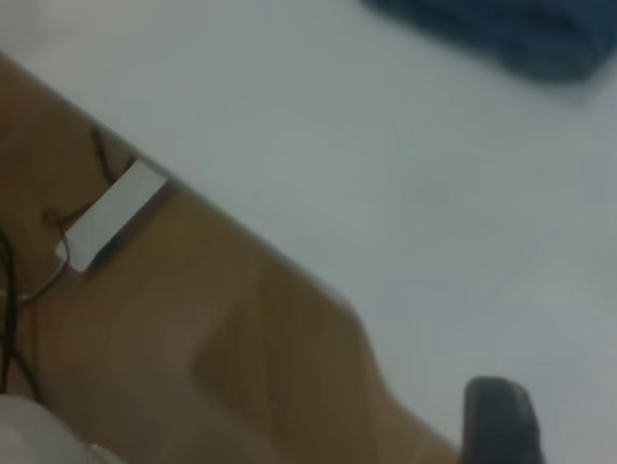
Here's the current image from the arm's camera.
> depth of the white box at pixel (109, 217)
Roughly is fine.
Roughly 138 cm from the viewpoint.
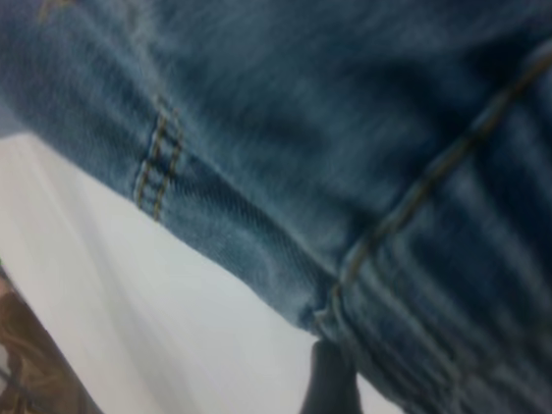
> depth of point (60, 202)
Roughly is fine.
Roughly 43 cm from the viewpoint.
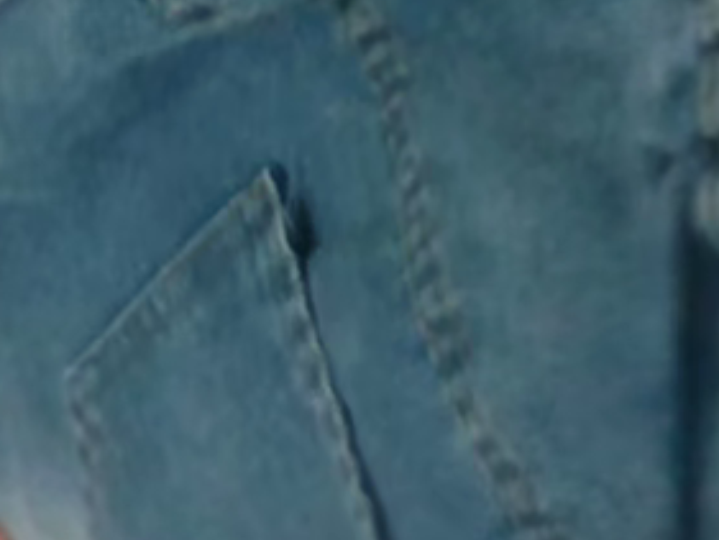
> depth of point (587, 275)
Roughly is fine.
Roughly 19 cm from the viewpoint.
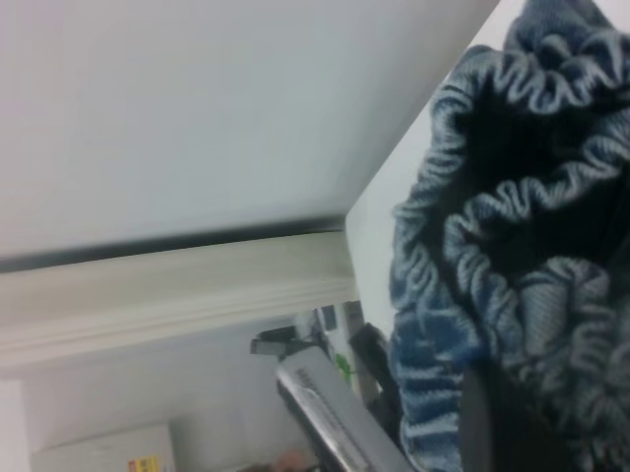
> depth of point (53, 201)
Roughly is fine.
Roughly 78 cm from the viewpoint.
